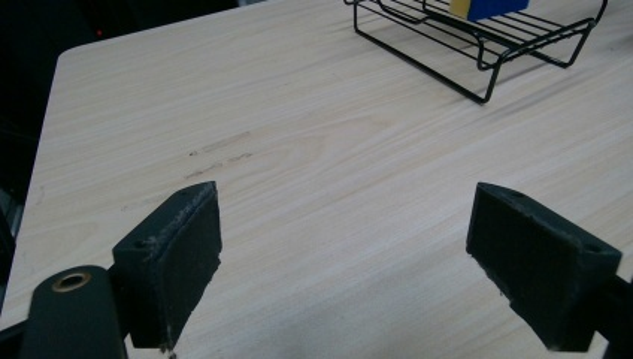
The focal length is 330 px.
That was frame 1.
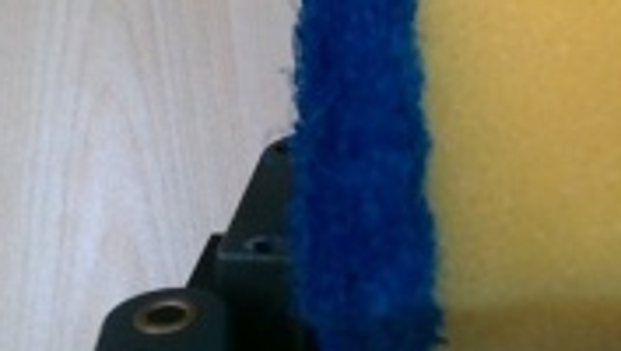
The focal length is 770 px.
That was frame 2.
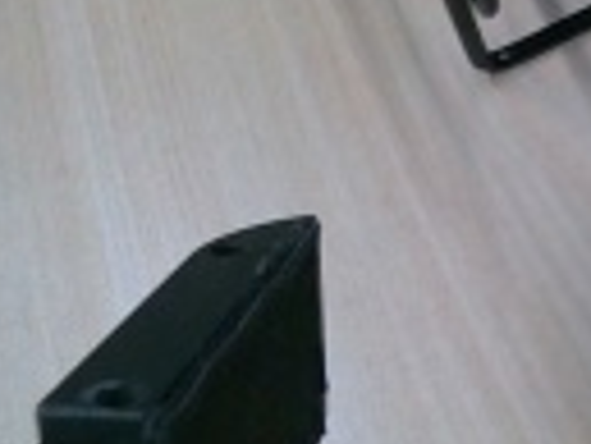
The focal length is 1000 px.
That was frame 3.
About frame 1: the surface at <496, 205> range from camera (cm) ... 8.8
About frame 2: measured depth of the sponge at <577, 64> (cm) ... 5.1
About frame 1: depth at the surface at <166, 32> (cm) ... 44.3
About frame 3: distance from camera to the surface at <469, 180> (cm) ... 18.6
